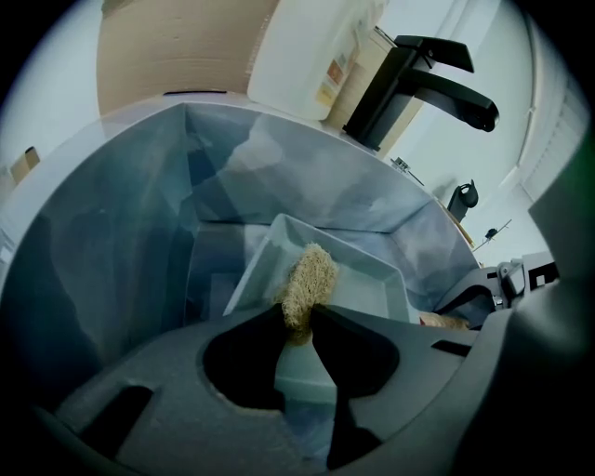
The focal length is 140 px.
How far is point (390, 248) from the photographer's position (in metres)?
0.28

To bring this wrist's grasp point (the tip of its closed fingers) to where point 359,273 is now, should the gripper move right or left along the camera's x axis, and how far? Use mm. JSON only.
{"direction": "right", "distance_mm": 84}

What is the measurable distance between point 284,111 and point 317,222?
15.1cm

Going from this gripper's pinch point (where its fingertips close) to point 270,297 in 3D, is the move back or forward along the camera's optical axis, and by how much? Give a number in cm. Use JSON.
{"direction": "forward", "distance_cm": 2.0}

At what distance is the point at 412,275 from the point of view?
248 mm

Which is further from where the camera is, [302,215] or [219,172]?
[302,215]

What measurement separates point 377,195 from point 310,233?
0.389 ft

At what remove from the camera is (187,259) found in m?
0.12

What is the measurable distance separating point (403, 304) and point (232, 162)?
25.4 centimetres

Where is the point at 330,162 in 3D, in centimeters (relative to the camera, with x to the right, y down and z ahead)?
(3.3, -7.4, 13.0)

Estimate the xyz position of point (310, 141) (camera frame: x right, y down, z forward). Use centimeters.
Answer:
(1.2, -8.2, 10.9)

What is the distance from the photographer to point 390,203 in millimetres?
209

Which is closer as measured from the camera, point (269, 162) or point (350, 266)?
point (269, 162)

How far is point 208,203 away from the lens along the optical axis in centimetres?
13.7

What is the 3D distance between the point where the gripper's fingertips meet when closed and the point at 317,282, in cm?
1.8

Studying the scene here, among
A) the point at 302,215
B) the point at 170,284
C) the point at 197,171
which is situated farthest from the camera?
the point at 302,215

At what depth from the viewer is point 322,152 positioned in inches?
4.70

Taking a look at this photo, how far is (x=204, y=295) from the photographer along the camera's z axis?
114 millimetres

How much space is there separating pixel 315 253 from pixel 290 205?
2.90 inches

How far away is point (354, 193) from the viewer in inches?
6.90

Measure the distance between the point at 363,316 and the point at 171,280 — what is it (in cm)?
13.4

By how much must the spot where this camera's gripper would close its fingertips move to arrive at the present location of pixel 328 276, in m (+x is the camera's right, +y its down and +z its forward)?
(0.021, -0.016, 0.014)

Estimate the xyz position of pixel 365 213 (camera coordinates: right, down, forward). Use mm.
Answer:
(114, -38, 220)

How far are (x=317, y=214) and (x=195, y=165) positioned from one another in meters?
0.16

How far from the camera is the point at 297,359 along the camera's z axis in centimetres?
10.4

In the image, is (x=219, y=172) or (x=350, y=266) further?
(x=350, y=266)

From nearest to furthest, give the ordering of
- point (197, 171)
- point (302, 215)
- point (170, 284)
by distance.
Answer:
point (170, 284)
point (197, 171)
point (302, 215)
